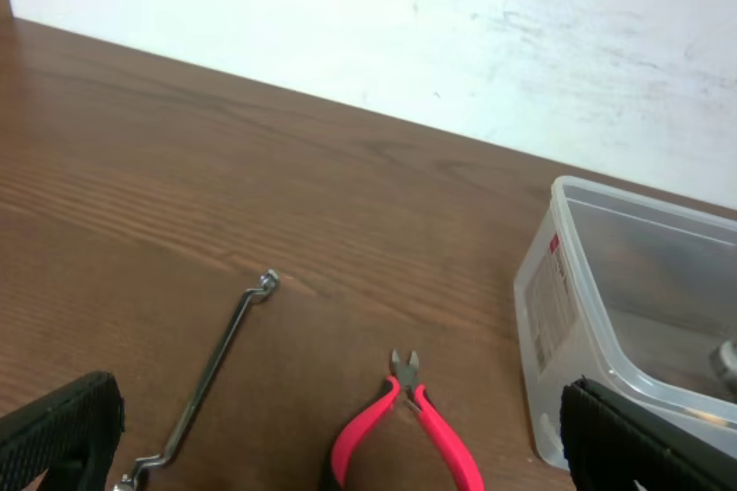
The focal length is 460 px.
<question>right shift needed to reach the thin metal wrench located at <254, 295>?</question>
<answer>Nope.</answer>
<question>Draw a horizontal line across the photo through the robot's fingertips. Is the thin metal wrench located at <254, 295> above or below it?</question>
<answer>Above.</answer>
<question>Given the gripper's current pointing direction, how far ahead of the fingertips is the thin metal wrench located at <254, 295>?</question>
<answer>Approx. 195 millimeters.</answer>
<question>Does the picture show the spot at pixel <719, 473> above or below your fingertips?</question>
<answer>Below.</answer>
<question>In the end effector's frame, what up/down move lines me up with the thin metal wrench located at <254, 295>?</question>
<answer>Down: 100 millimeters.</answer>
